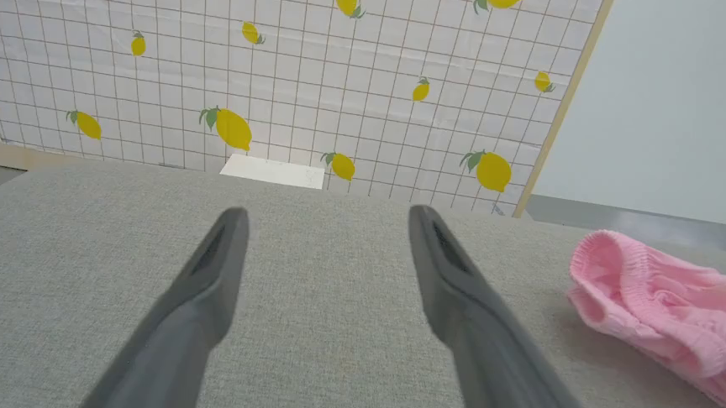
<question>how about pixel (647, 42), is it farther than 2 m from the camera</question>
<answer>No</answer>
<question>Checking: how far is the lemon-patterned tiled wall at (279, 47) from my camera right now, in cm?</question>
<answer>Estimated at 81 cm.</answer>
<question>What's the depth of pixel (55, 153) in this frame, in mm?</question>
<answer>907 mm.</answer>
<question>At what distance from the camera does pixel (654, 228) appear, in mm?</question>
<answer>Approximately 1244 mm.</answer>
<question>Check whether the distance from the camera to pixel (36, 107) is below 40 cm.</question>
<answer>No</answer>
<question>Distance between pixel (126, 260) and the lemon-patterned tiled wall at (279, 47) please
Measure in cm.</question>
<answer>Around 64 cm, point to point.</answer>
